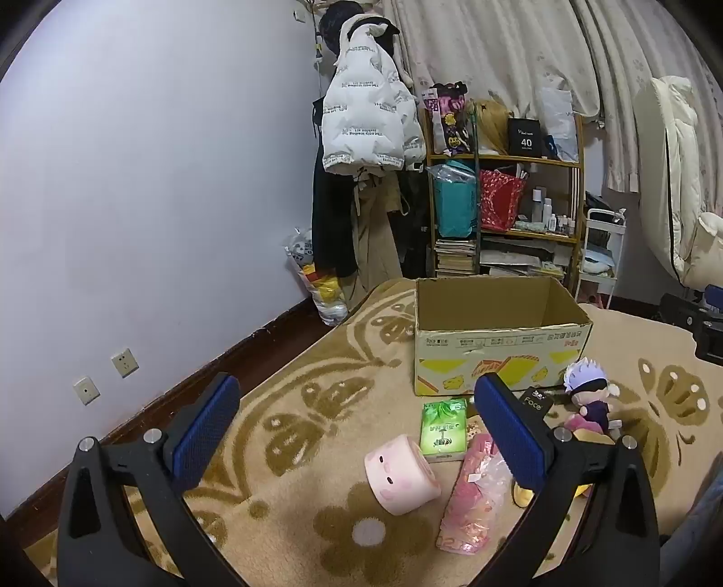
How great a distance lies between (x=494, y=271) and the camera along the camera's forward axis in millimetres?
1153

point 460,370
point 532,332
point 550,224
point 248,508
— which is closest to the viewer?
point 248,508

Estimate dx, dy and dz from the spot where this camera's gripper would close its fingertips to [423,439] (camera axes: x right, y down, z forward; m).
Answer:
(0.074, 0.126, 0.145)

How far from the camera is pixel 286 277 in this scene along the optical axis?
4.367ft

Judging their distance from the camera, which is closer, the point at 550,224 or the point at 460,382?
the point at 460,382

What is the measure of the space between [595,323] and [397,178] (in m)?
1.02

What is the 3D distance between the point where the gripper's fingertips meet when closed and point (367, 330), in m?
0.41

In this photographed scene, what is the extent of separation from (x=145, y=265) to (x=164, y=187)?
0.940 ft

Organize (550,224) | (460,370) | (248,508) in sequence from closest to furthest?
(248,508) → (460,370) → (550,224)

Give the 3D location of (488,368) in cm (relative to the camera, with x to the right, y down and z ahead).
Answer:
(16.5, 9.2, 31.4)

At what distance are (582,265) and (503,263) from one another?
1.224ft

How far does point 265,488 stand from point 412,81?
5.079 feet

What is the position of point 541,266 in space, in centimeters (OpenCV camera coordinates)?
(82.6, -12.9, 104.9)

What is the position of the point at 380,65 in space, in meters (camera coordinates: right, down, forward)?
(0.095, -0.924, 0.838)

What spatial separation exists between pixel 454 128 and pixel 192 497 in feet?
4.38

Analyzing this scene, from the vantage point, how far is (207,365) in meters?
1.03

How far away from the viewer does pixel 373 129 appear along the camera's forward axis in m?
0.83

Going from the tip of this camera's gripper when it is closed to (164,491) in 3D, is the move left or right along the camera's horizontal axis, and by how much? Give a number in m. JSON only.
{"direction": "left", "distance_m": 0.045}

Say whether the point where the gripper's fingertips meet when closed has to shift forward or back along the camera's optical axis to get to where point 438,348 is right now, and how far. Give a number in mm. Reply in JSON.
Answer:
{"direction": "forward", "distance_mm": 181}

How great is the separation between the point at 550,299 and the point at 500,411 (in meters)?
0.41

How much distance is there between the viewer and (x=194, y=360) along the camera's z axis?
3.239 ft

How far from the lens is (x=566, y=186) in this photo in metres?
0.99

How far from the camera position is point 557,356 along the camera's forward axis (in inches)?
11.36

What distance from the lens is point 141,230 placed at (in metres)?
0.73

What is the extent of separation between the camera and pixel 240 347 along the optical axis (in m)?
1.15

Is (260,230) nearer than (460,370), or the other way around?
(460,370)
